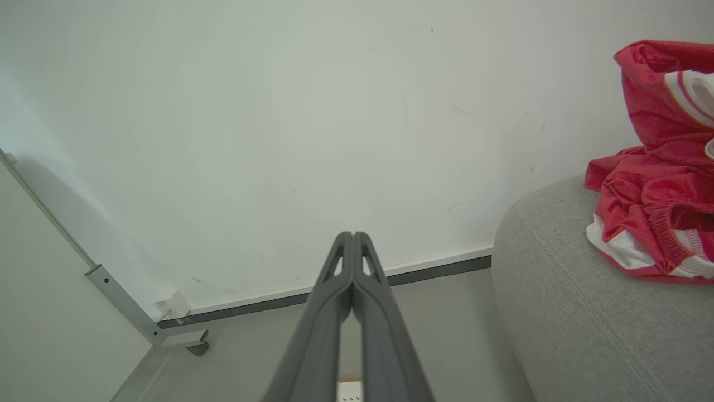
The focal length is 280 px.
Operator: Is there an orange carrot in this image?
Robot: nope
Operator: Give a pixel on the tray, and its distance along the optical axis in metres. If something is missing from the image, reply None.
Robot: None
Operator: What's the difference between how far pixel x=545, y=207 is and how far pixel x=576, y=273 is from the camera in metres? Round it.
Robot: about 0.09 m
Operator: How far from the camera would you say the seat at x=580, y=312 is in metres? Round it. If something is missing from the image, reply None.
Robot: about 0.25 m
